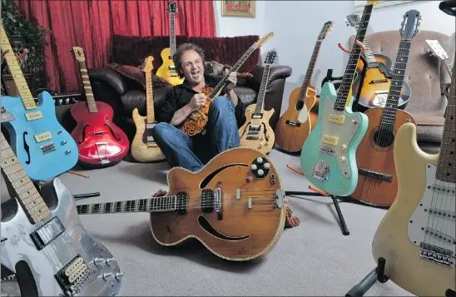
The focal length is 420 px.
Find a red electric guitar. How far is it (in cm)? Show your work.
Pixel: (96, 126)
Endpoints: (74, 47), (106, 165)
Size in pixels = √((106 - 74)² + (165 - 47)²) = 122 px
Real size ≈ 91.3 cm
Depth = focal length × real size / size in pixels = 420 × 91.3 / 122 = 314.3 cm
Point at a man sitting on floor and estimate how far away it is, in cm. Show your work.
Pixel: (190, 103)
Endpoints: (195, 170), (199, 47)
Size in pixels = √((199 - 195)² + (170 - 47)²) = 123 px
Real size ≈ 94.5 cm
Depth = focal length × real size / size in pixels = 420 × 94.5 / 123 = 322.7 cm
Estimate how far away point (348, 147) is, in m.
2.836
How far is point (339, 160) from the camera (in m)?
2.884
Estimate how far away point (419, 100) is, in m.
4.030
